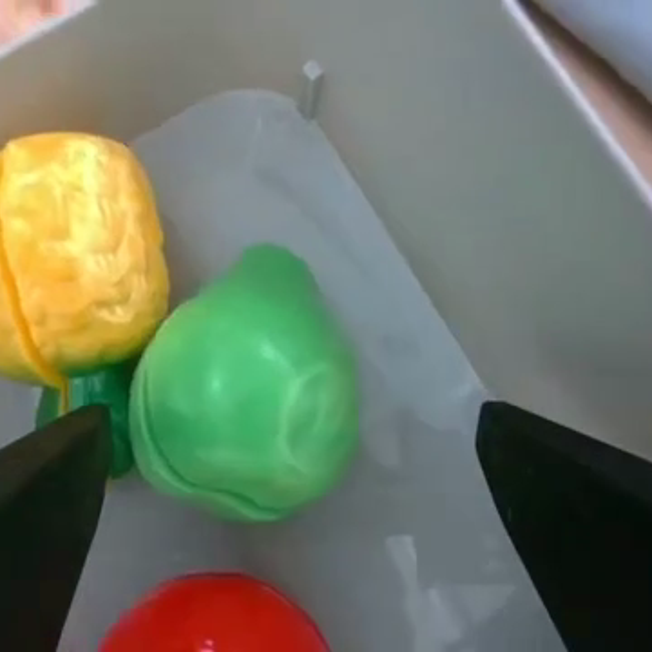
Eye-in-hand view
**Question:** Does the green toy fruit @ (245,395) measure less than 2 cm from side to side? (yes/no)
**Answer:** No.

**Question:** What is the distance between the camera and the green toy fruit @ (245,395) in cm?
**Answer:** 10.3

